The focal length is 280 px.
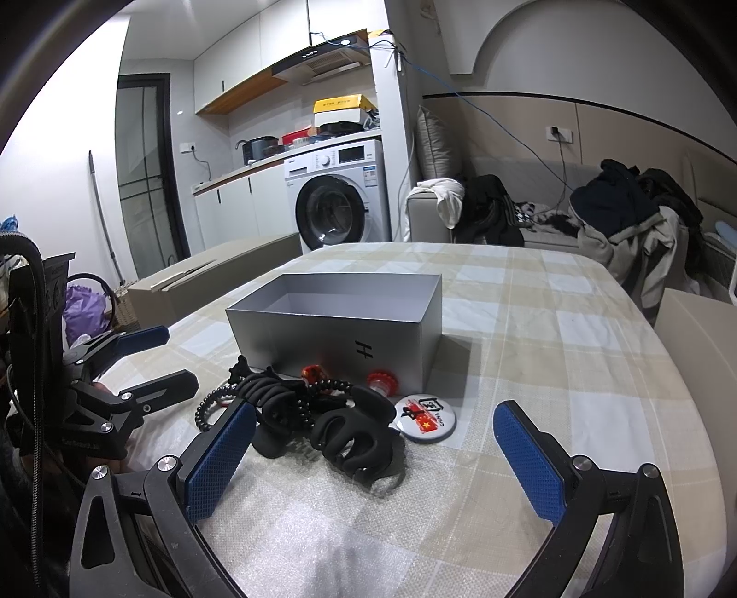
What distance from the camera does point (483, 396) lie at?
195 millimetres

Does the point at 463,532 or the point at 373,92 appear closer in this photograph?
the point at 463,532

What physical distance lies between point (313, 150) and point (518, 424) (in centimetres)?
164.9

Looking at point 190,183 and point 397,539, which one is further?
point 190,183

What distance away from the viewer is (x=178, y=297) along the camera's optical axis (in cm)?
44.8

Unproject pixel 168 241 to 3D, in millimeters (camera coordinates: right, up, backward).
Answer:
(-1721, 648, -1830)

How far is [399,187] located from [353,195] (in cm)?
22.9

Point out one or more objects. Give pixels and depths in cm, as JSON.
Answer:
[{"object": "round pin badge", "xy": [426, 416], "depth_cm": 17.8}, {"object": "washing machine", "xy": [341, 198], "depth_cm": 141.9}]

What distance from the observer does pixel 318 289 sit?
0.983 feet

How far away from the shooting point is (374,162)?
4.074ft

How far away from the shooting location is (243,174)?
165.0 cm

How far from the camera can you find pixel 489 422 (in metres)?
0.172

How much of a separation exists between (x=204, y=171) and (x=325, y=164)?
1.456m

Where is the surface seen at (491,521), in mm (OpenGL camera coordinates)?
(59, -104, -110)

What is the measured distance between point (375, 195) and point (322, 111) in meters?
0.658

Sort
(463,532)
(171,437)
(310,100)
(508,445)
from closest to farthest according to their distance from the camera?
(508,445), (463,532), (171,437), (310,100)

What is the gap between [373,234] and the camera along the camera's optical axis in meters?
1.420

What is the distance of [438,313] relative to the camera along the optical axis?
24.5 centimetres
